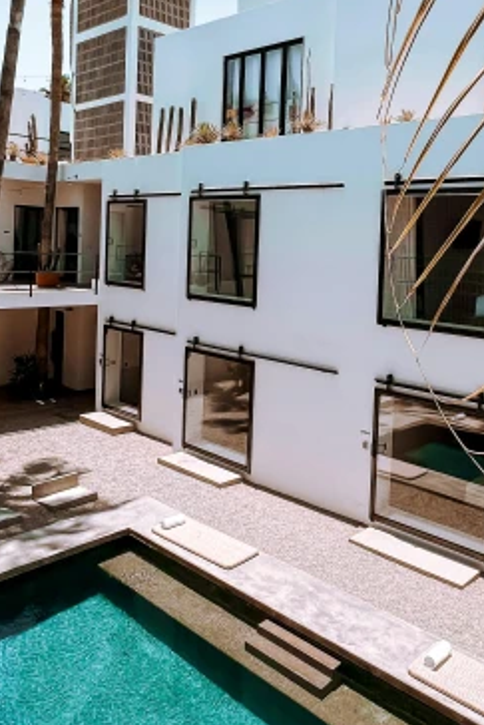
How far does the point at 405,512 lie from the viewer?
1204cm

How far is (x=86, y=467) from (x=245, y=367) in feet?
11.3

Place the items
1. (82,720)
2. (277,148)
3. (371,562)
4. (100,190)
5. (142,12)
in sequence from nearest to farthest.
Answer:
(82,720) → (371,562) → (277,148) → (100,190) → (142,12)

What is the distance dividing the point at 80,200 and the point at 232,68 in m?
6.03

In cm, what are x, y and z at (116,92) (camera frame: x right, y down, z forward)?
(-438, -947, 2541)

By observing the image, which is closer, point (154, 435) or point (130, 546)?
point (130, 546)

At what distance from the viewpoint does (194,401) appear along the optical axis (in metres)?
15.6

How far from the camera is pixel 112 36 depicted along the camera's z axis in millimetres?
25398

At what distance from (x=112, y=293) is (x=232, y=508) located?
705cm

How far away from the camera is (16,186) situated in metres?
20.1

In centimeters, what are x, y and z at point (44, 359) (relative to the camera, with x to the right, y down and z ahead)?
(-509, -18, 1977)

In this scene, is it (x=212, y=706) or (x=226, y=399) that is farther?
(x=226, y=399)

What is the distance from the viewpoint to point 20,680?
335 inches

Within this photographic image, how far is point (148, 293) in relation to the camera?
16381 mm

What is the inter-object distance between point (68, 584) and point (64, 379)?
11251mm

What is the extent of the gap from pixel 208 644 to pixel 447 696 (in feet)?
9.12

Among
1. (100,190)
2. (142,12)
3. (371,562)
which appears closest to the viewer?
(371,562)

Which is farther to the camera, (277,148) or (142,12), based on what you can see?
(142,12)

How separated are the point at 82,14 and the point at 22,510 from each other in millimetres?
21512

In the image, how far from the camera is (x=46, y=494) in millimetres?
12397

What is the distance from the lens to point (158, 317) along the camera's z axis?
52.9 ft

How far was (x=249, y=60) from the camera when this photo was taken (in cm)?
1675

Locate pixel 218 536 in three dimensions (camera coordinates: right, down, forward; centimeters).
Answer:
(-33, 240, 1099)
